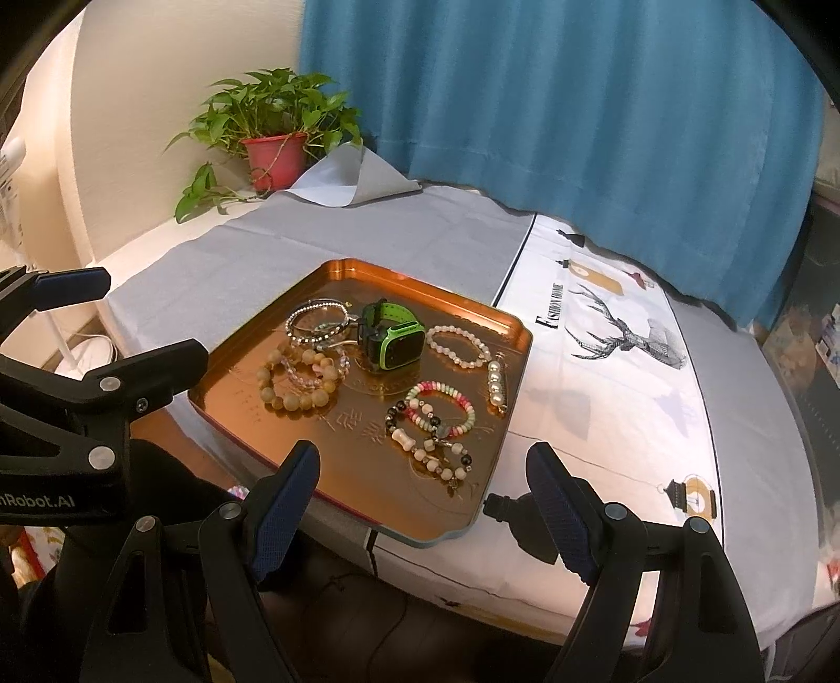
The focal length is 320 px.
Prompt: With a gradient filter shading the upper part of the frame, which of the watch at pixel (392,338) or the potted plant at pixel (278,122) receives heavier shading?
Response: the potted plant

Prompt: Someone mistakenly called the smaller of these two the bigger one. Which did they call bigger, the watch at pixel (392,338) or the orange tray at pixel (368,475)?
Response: the watch

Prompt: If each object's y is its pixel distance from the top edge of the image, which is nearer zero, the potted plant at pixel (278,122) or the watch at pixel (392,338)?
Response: the potted plant

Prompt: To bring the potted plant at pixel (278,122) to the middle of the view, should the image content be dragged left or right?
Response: right

